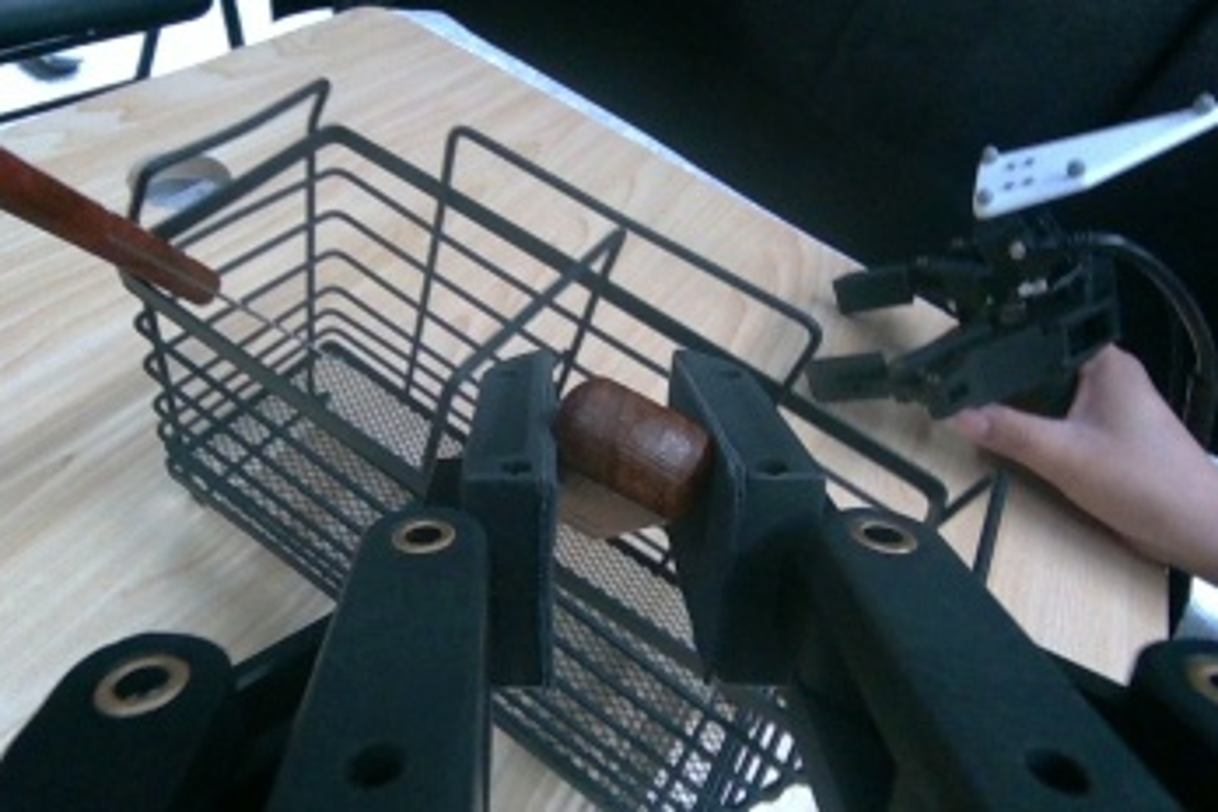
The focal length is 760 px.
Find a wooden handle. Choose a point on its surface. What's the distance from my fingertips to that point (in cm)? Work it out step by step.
Where the fingertips would meet: at (603, 443), depth ≈ 11.4 cm
Wooden handle: at (628, 442), depth ≈ 9.0 cm
Forward = object depth - fingertip depth = 9.0 - 11.4 = -2.4 cm
Right of the fingertips ≈ 0.1 cm
Down from the fingertips ≈ -0.2 cm
Straight-line distance = sqrt(forward^2 + right^2 + down^2) = sqrt((-2.4)^2 + 0.1^2 + (-0.2)^2) = 2.4 cm
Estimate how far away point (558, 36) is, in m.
1.414
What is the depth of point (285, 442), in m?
0.297
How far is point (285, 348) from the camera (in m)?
0.332
